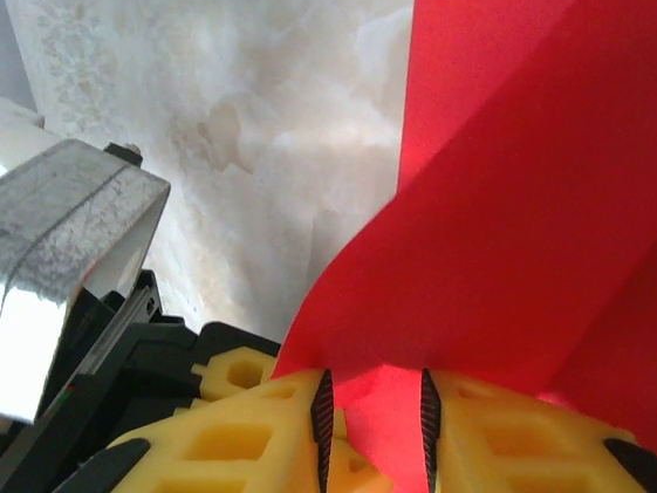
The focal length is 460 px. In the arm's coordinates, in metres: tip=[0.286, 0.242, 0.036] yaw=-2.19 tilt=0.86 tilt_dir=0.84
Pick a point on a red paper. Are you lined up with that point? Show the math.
Red paper: at (485, 271)
Spot straight below the gripper: (391, 382)
Gap right in the picture: about 0.012 m
Gap up in the picture: about 0.027 m
Picture right, in the arm's axes = (cos(yaw), sin(yaw)) = (cos(-2.19), sin(-2.19)) = (-0.580, -0.814)
Picture up, in the arm's axes = (-sin(yaw), cos(yaw)) = (0.814, -0.580)
Move = gap right * picture right + gap up * picture up = 0.012 * (-0.580, -0.814) + 0.027 * (0.814, -0.580) = (0.015, -0.025) m
Target = tip + move = (0.286, 0.242) + (0.015, -0.025) = (0.301, 0.217) m
Distance to move = sqrt(0.015^2 + (-0.025)^2) = 0.029 m
Lined up (within 0.02 m)? 0.029 >= 0.02, so no
